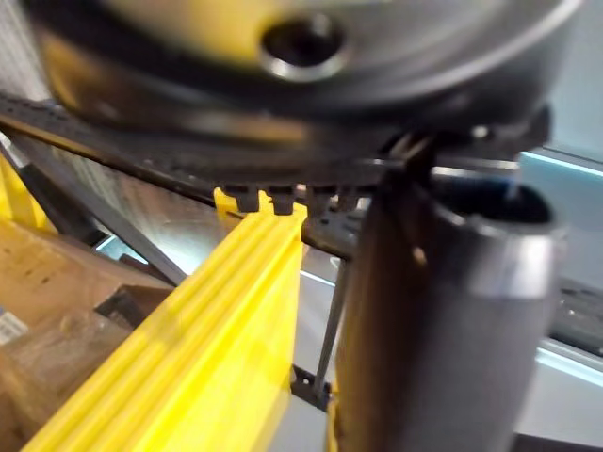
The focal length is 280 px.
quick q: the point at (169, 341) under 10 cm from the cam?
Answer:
No
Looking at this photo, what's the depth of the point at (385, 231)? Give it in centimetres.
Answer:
6 cm
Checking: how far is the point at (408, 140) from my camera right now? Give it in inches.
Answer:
2 in
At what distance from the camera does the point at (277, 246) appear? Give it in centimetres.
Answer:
22 cm
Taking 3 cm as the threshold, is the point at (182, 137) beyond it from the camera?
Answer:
Yes
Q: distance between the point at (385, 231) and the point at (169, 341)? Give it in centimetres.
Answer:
16 cm
